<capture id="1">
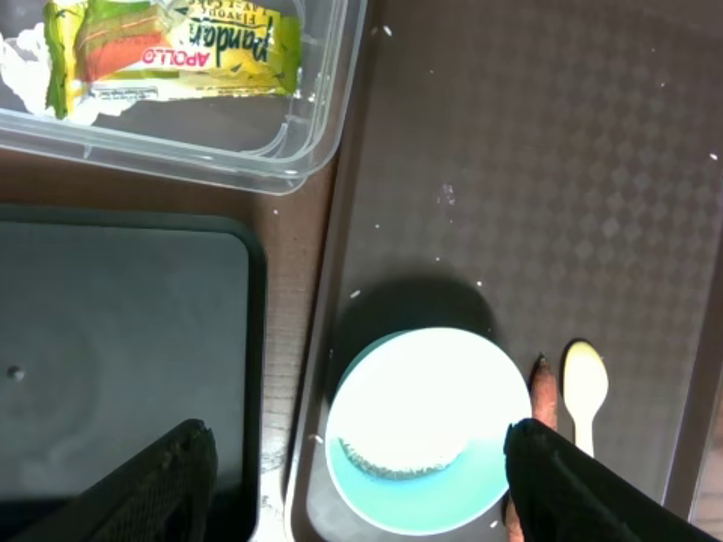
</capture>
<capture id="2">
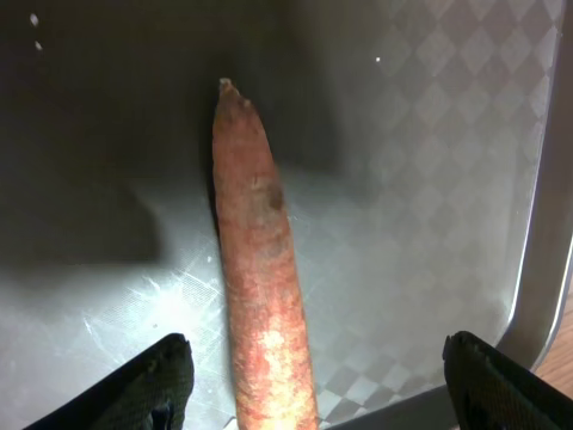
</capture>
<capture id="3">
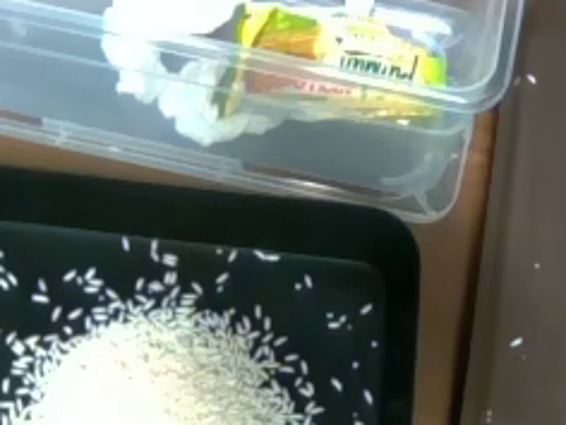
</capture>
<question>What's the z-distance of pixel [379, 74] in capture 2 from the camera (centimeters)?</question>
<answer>Approx. 12.0 centimeters</answer>
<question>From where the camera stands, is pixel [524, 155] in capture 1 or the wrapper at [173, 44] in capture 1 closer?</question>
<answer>The wrapper at [173, 44] in capture 1</answer>
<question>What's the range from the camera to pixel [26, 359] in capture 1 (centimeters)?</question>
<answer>Approx. 26.7 centimeters</answer>
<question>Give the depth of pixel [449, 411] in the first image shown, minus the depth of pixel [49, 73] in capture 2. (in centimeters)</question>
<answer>21.9 centimeters</answer>
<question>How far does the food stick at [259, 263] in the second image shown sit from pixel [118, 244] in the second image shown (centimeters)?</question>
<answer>Approx. 4.1 centimeters</answer>
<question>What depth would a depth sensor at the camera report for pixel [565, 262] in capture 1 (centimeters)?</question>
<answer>Approx. 33.1 centimeters</answer>
